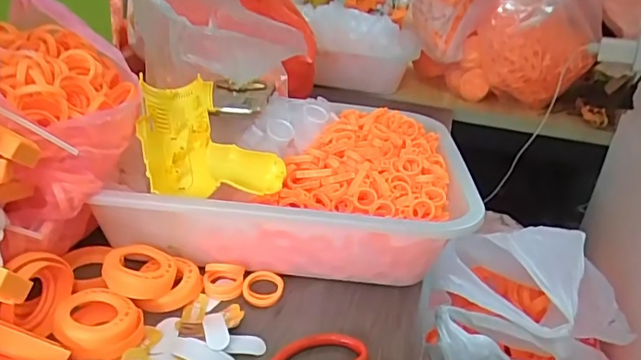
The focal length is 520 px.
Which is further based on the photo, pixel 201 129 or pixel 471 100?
pixel 471 100

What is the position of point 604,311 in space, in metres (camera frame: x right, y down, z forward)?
(0.339, 0.157, 0.620)

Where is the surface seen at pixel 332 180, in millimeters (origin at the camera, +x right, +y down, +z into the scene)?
(12, 0, 507)

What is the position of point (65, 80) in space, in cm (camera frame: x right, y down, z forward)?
(-21.5, -8.4, 43.8)

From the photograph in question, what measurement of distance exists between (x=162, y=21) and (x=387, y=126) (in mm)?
276

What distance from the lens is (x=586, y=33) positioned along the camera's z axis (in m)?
1.034

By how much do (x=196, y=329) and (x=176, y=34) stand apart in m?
0.327

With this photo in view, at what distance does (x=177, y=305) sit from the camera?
1.421ft

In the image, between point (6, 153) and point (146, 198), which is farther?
point (146, 198)

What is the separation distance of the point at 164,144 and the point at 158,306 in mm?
152

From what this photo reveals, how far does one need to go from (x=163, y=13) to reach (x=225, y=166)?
203mm

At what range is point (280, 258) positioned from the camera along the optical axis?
468 mm

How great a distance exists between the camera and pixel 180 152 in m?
0.476

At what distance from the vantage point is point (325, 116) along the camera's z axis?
0.595 meters

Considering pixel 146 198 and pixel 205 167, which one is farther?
pixel 205 167

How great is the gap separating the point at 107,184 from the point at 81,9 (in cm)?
44.0

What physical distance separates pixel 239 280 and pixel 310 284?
65 millimetres

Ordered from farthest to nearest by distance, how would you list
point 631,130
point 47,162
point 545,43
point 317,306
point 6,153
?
point 545,43
point 631,130
point 317,306
point 47,162
point 6,153

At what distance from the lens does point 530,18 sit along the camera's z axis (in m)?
1.011

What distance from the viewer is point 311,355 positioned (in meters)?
0.406

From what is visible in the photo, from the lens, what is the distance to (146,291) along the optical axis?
1.363 ft

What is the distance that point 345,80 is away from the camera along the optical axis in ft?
3.323

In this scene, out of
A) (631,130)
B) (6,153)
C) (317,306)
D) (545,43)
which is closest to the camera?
(6,153)
